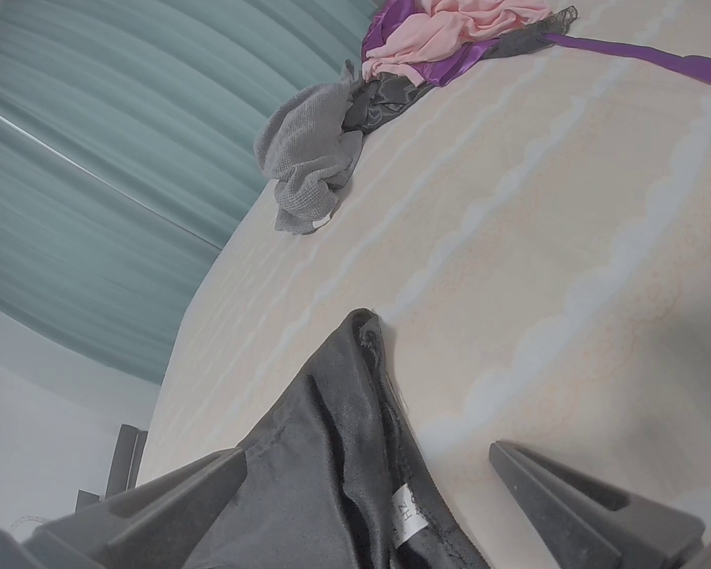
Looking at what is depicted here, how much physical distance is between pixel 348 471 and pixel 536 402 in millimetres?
86

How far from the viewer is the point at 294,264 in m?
0.317

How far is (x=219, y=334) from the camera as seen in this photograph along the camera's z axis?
1.441ft

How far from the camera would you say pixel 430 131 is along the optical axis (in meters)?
0.243

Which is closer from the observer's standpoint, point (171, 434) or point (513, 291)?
point (513, 291)

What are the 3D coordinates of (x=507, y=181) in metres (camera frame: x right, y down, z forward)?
(0.087, -0.061, 0.139)

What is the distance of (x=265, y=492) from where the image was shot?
0.141 meters

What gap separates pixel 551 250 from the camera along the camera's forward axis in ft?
0.330

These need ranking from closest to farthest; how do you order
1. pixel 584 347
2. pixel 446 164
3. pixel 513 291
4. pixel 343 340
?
pixel 584 347 → pixel 513 291 → pixel 343 340 → pixel 446 164

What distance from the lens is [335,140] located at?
14.07 inches

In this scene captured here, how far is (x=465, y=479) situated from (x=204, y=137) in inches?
62.78

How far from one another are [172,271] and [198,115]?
997mm

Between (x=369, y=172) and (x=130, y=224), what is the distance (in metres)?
1.768

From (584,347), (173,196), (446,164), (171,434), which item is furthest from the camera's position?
(173,196)

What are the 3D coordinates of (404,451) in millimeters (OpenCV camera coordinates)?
(21, 71, 101)

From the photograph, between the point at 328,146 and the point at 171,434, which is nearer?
the point at 328,146

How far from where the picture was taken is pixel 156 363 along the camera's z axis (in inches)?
79.91

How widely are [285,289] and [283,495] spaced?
0.212m

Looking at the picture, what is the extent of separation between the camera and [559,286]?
9.1 cm

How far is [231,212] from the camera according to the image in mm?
1437

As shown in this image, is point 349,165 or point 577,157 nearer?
point 577,157

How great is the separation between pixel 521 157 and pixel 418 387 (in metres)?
0.145

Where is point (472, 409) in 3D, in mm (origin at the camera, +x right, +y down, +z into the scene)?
(47, 49, 94)
